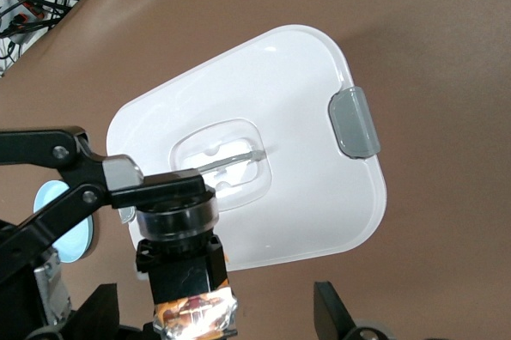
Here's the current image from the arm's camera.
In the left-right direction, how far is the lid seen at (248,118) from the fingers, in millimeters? right by 24 millimeters
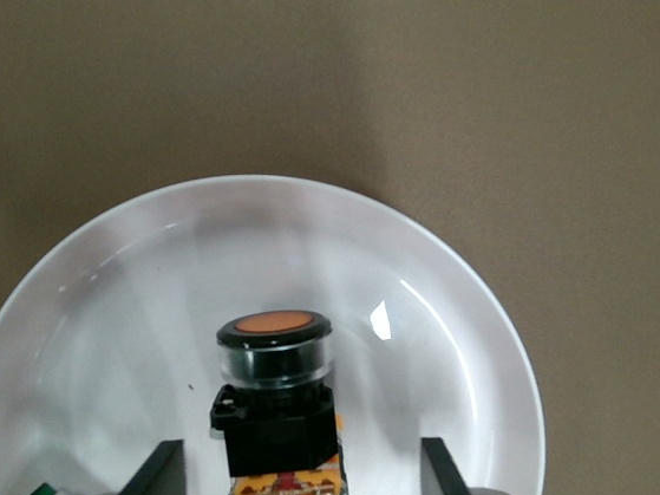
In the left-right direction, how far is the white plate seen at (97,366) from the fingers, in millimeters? left by 69 millimeters
